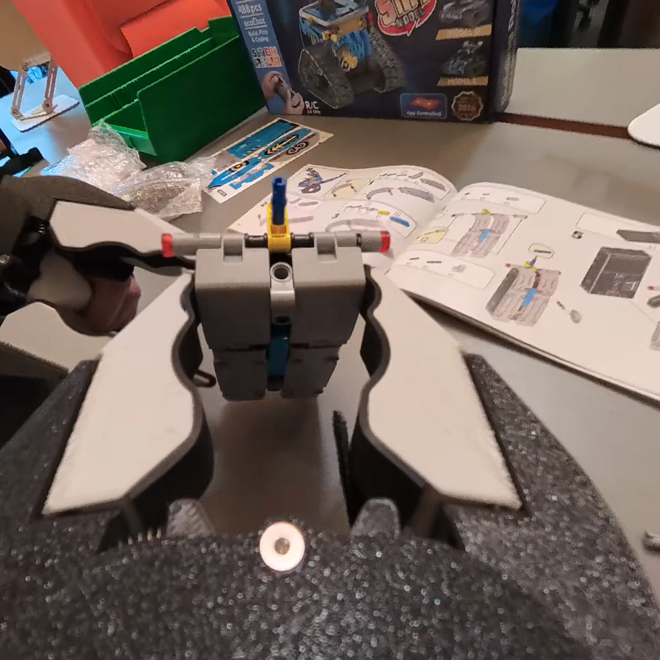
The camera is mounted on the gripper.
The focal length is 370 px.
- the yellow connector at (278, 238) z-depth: 125 mm
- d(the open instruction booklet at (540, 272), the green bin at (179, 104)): 471 mm
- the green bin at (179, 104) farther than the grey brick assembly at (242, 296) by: 339 mm
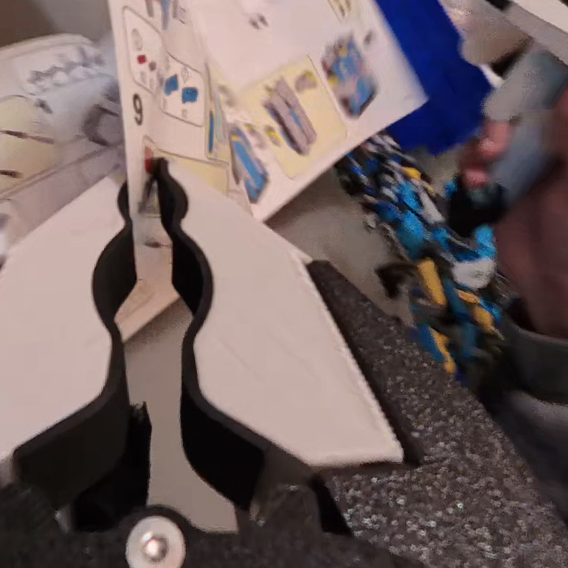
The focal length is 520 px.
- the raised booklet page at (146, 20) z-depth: 125 mm
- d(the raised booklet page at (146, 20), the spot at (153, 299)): 116 mm
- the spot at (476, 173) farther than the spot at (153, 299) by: 146 mm
